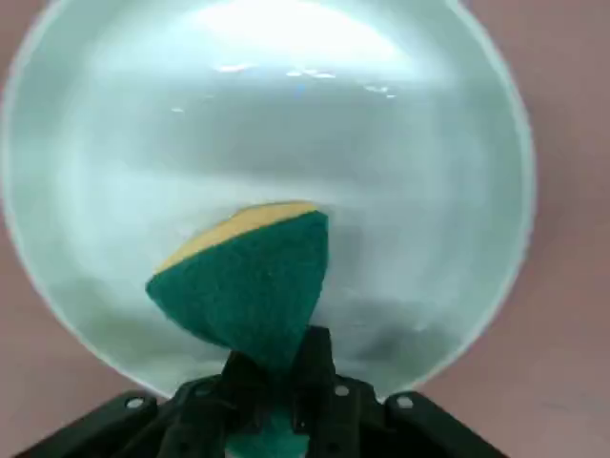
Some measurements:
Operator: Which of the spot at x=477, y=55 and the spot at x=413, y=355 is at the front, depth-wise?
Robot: The spot at x=477, y=55.
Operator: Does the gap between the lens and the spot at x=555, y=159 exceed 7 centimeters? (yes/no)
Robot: Yes.
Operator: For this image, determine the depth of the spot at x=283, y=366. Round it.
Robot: 12 centimeters.
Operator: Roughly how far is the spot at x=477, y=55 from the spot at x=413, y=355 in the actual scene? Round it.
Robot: 11 centimeters.
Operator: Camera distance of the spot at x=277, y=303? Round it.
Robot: 12 centimeters.
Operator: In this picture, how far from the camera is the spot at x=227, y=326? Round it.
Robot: 13 centimeters.
